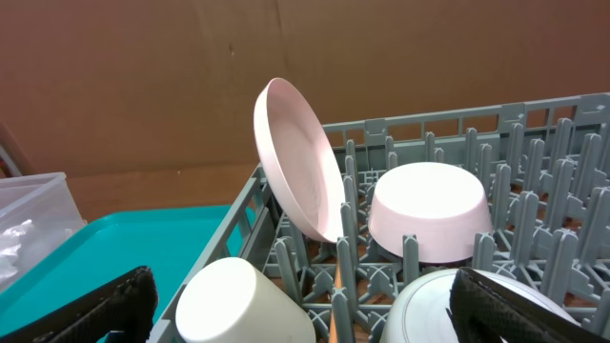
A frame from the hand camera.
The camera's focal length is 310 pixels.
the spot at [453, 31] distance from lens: 19.6 in.
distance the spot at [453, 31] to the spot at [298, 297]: 18.7 in.
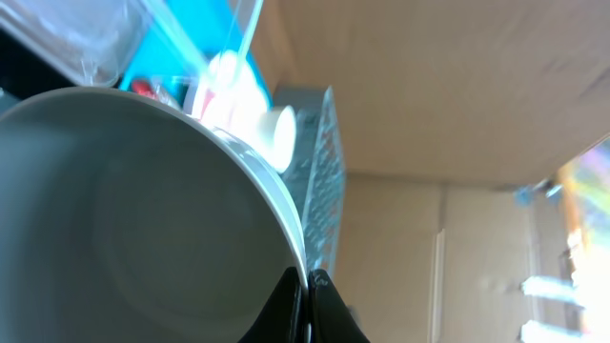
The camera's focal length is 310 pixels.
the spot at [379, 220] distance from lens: 47.5 in.
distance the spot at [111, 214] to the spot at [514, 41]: 27.4 in.
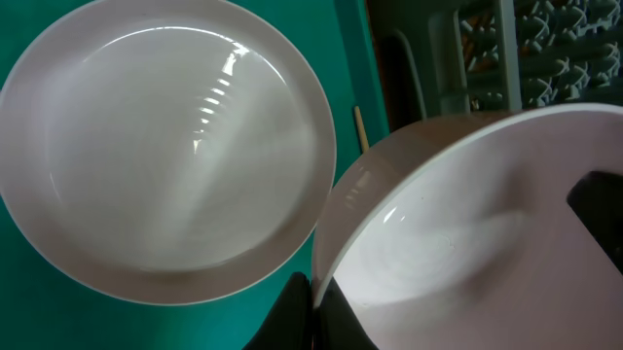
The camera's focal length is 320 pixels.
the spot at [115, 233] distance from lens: 7.8 in.
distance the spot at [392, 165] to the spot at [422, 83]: 6.5 in.
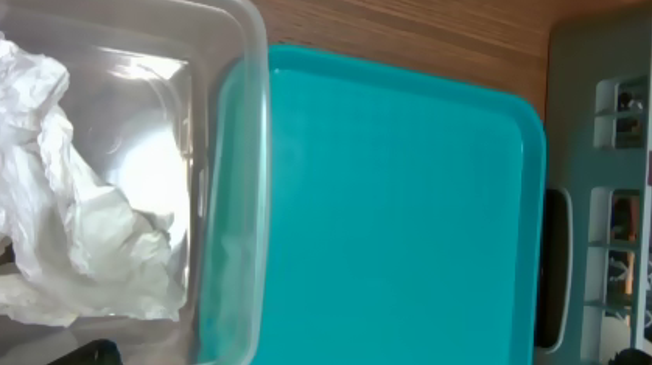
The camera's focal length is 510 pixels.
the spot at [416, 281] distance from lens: 16.3 in.
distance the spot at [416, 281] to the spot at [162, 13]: 10.8 in.
